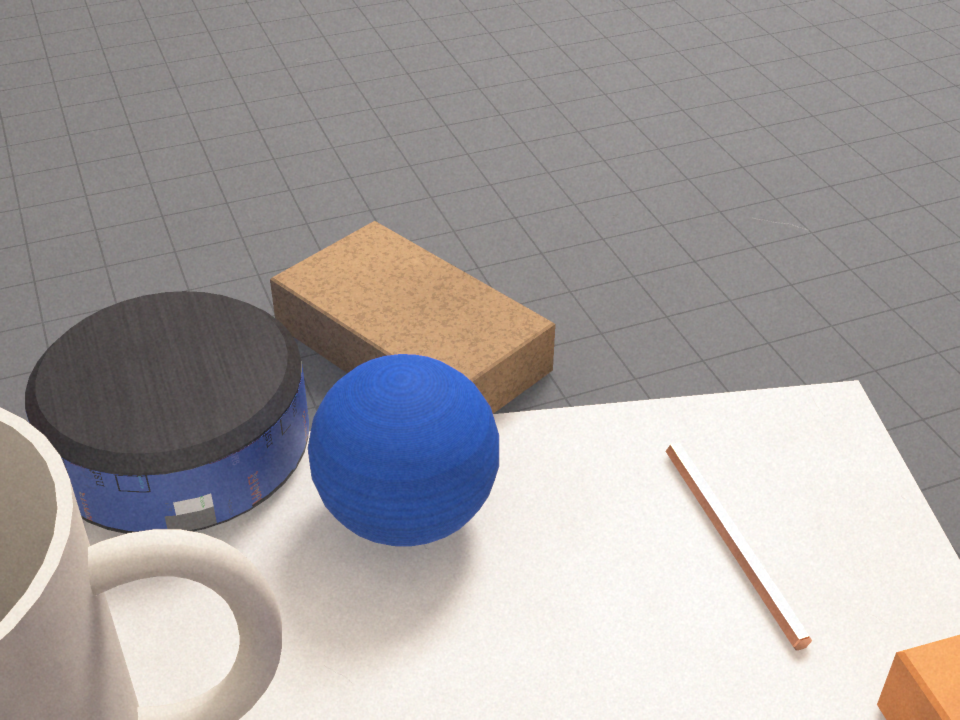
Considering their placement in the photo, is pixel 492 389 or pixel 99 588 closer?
pixel 99 588

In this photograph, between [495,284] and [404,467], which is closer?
[404,467]

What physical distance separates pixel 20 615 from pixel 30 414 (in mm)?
157

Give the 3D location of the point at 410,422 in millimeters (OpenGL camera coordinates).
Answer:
(-19, -17, -337)

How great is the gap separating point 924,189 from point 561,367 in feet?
0.66

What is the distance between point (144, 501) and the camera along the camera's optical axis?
0.36 meters

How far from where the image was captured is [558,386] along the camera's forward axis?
0.43 m

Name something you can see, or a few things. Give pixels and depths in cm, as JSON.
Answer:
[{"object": "can", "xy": [172, 410], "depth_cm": 36.6}, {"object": "box", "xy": [411, 313], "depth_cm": 42.2}]

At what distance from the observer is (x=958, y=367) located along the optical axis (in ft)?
1.44

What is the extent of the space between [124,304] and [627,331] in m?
0.18

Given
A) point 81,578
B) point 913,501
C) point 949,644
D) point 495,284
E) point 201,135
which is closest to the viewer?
point 81,578

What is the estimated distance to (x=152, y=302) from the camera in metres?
0.41

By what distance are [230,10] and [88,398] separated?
0.35 metres

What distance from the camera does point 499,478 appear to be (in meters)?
0.39

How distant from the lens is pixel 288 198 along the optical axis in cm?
51.9

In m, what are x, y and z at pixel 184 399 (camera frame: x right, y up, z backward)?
(-0.089, -0.012, -0.370)

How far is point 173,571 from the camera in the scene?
0.841ft

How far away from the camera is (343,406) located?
344mm
